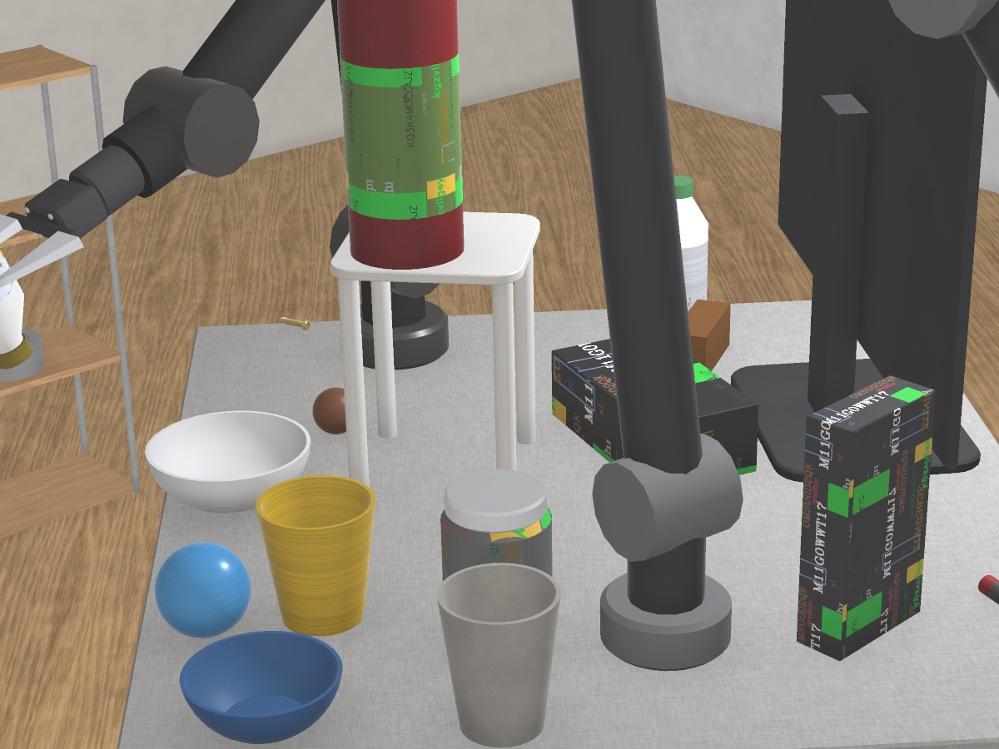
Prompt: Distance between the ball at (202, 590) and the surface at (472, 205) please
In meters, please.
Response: 3.45 m

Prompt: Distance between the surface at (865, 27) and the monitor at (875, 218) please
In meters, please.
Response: 0.15 m

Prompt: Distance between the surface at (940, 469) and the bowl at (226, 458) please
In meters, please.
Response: 0.58 m

